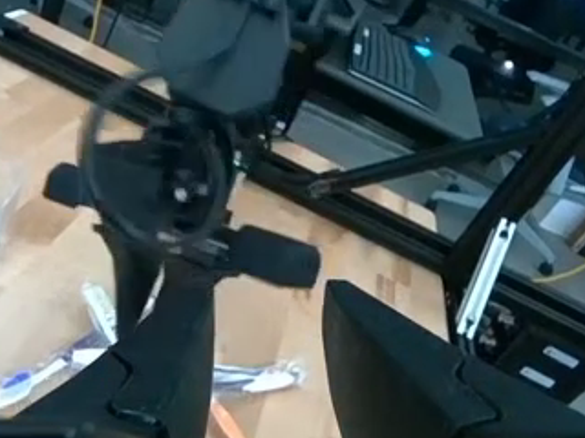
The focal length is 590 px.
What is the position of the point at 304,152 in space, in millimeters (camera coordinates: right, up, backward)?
(15, 103, -924)

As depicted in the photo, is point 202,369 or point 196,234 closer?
point 202,369

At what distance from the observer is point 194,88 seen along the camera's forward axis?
0.290 meters

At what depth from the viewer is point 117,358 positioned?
2.78 inches

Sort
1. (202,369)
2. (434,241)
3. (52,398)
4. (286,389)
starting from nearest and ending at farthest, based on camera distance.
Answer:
(52,398)
(202,369)
(286,389)
(434,241)

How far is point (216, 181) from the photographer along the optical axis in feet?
1.063

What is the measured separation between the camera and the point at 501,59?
342.9 centimetres

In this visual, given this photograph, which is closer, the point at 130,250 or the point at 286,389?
the point at 130,250

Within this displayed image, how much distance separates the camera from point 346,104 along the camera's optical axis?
117.2 cm

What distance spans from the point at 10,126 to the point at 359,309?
65.3 centimetres

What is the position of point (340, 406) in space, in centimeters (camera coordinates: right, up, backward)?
(0.7, -3.0, -9.7)

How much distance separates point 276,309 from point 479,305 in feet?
0.874

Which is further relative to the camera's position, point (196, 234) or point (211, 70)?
point (196, 234)

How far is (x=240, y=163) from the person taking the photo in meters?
0.371

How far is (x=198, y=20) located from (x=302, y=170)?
1.798ft

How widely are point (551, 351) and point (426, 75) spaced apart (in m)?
0.716

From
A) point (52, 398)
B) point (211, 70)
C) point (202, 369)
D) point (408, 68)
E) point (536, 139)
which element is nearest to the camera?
point (52, 398)

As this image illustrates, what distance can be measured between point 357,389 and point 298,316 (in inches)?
20.79

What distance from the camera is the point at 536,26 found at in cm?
352.4

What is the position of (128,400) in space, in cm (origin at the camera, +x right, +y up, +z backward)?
(-1.7, -1.9, -6.1)

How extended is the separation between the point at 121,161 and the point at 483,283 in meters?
0.544

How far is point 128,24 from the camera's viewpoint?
3.152m

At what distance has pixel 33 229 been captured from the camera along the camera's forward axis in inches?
20.87
